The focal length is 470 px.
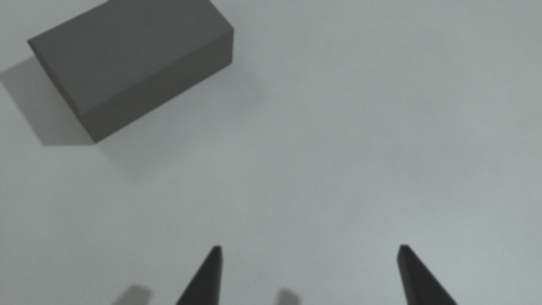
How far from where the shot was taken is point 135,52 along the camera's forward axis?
175mm

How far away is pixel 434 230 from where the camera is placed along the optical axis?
0.619ft

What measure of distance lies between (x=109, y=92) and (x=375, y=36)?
125 mm

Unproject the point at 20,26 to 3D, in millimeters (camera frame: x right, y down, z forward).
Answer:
(-108, -54, 205)

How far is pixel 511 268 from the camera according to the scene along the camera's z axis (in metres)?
0.19

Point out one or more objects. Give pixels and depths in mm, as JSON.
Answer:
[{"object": "block", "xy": [132, 58], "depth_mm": 174}]

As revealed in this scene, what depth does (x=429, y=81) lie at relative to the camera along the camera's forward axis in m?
0.22

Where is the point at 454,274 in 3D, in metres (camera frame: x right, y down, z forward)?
(0.071, 0.047, 0.182)

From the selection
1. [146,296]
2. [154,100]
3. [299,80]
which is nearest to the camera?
[146,296]

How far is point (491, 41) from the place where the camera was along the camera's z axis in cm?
22.9

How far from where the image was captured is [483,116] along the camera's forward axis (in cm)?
21.2

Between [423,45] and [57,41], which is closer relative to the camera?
[57,41]

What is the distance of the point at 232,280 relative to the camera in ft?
0.57

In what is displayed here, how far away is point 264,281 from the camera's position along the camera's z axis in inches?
6.85

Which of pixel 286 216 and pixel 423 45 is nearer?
pixel 286 216

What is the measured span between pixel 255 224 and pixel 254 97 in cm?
5.6

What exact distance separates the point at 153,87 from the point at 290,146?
0.06 m

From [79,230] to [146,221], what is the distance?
0.96 inches
